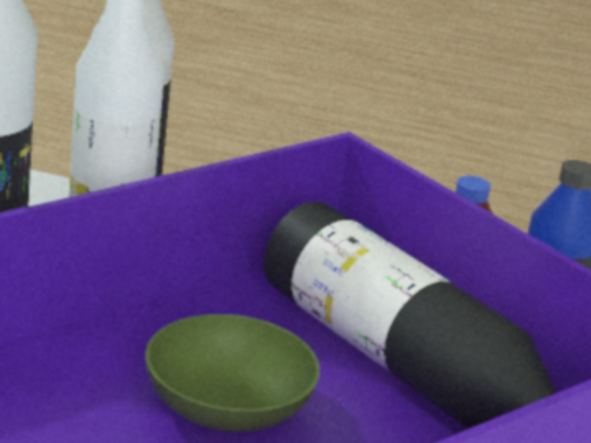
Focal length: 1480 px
Less than 60 centimeters from the camera: is that where the bowl at (231, 371) is? Return a boolean. -> false
Which is the closer of the two, the spot at pixel (435, 366) or the spot at pixel (51, 183)? -> the spot at pixel (435, 366)
What's the length of the vector from the bowl at (231, 371) to the spot at pixel (435, 366)? -> roughly 16 centimeters
Depth estimate for the spot at pixel (74, 190), please. -> roughly 129 centimeters
Tell me the distance from the viewpoint to the spot at pixel (470, 208). -> roughly 126 centimeters
Report the point-to-point distance between the spot at pixel (562, 338) and the spot at pixel (524, 325). -> roughly 4 centimeters
